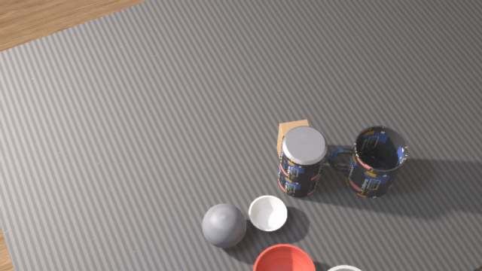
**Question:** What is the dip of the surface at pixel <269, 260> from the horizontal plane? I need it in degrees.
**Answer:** 57

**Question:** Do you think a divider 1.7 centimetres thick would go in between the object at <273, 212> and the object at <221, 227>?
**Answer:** No

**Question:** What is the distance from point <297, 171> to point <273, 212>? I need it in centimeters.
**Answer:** 10.0

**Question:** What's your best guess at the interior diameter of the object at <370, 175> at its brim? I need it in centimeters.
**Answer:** 7.5

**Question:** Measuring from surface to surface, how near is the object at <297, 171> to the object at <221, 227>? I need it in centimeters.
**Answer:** 8.4

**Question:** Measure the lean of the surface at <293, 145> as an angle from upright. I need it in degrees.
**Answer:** 90

